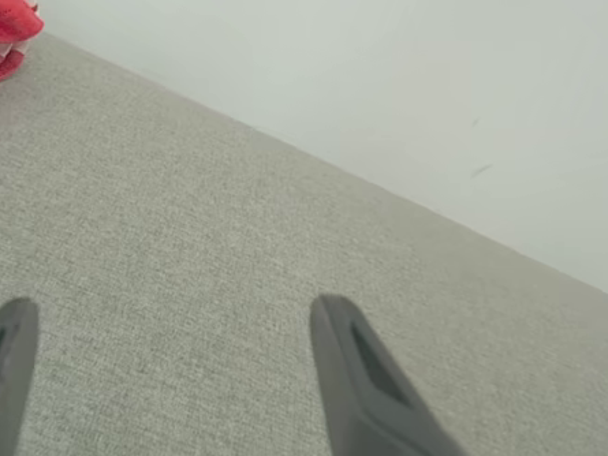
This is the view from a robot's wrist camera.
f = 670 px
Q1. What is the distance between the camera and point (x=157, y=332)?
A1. 25.3 cm

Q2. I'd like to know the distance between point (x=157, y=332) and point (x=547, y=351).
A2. 24.2 cm

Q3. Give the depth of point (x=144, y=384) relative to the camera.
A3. 23.0 cm

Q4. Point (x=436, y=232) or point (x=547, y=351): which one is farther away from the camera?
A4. point (x=436, y=232)

